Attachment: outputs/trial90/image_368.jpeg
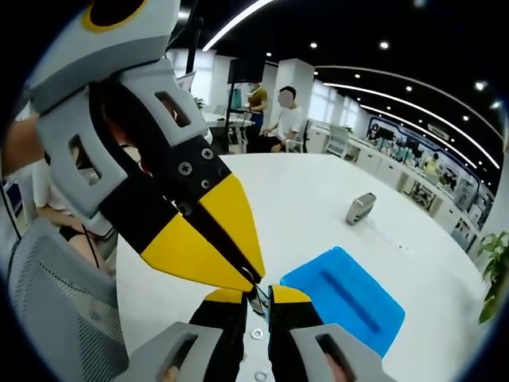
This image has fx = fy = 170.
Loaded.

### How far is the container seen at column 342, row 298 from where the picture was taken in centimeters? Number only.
20.3

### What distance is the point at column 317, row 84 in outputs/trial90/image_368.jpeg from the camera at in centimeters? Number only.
384.8

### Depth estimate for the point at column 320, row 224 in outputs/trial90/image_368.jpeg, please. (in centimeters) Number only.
36.3

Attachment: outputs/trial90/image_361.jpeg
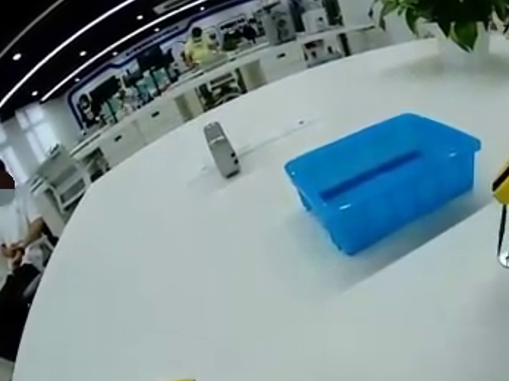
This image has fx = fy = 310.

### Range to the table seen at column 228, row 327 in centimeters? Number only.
24.6

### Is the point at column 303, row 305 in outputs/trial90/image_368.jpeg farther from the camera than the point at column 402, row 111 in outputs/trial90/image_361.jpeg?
No.

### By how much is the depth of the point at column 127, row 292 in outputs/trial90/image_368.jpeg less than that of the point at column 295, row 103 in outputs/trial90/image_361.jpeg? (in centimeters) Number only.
55.7

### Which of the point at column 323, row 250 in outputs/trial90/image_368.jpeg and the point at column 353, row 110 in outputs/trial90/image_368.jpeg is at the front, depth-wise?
point at column 323, row 250 in outputs/trial90/image_368.jpeg

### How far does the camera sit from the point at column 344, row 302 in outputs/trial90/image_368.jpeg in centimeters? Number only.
19.7

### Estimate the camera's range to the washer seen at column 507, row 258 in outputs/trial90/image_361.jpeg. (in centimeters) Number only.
17.2

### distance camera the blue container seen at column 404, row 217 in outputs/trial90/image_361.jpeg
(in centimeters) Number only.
24.3

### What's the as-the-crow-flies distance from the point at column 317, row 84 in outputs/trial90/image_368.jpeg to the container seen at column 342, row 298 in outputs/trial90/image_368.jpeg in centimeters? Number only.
540.9

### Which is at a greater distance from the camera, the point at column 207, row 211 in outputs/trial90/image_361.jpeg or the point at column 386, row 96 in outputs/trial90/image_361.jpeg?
point at column 386, row 96 in outputs/trial90/image_361.jpeg

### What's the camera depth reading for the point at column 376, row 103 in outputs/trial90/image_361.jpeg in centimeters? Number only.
53.7

